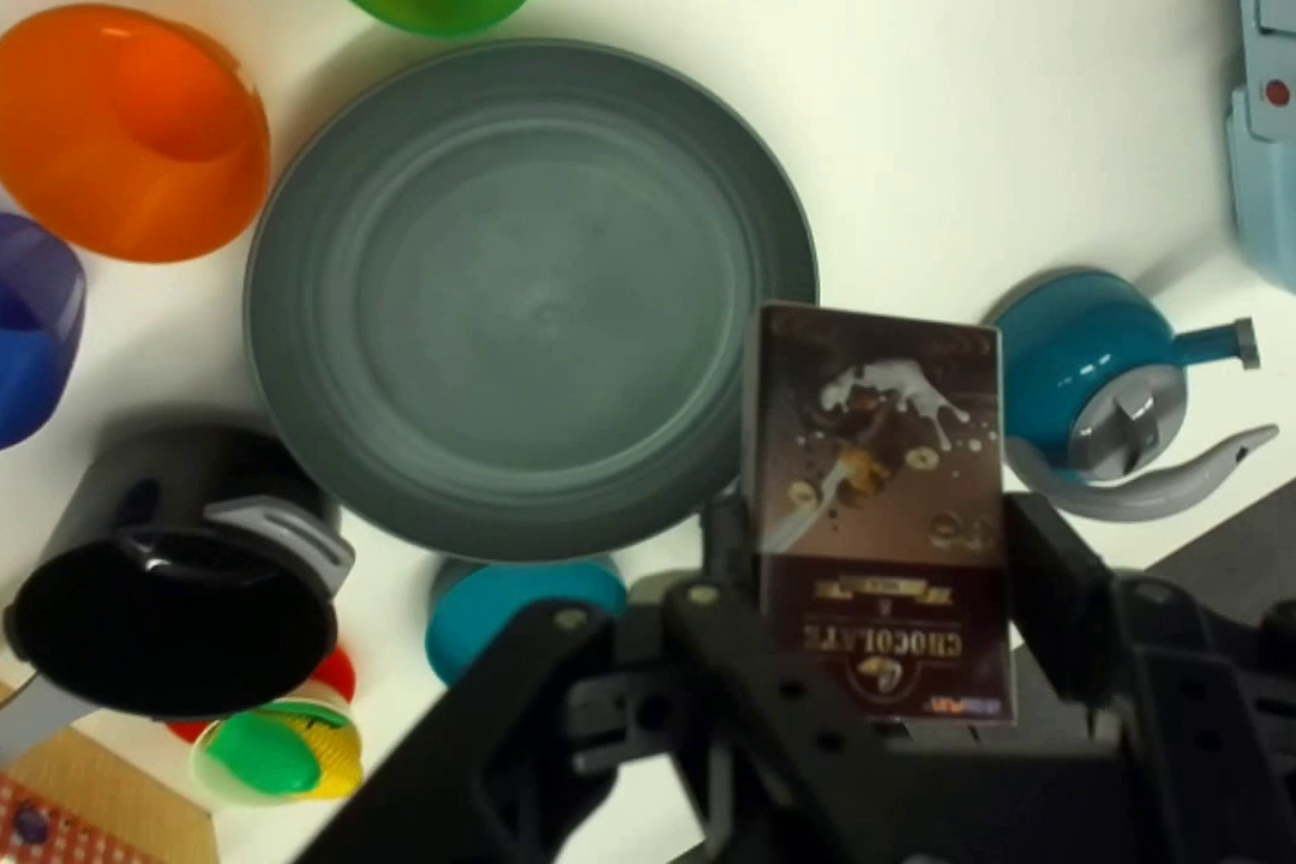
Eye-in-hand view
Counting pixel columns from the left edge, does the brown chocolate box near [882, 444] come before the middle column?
no
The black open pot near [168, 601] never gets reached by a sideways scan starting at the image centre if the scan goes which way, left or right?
right
